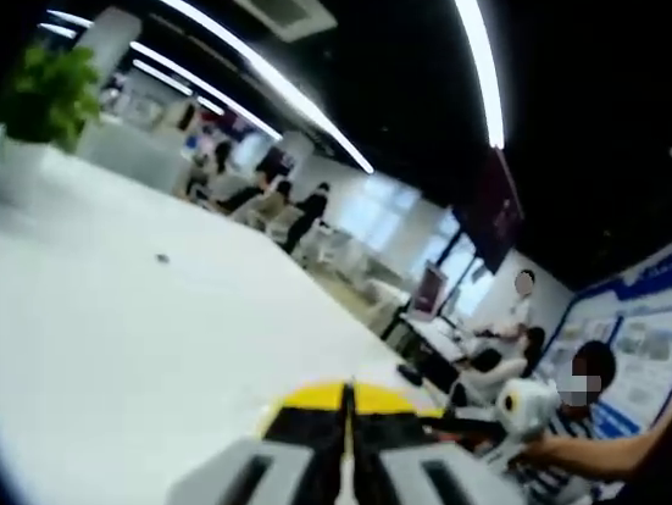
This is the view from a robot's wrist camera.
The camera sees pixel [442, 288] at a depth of 1105 mm.
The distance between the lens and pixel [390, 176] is 5164 mm.
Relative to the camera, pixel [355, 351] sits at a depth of 660 mm.
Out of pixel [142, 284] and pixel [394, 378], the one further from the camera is pixel [394, 378].
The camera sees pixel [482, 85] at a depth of 1410 mm.
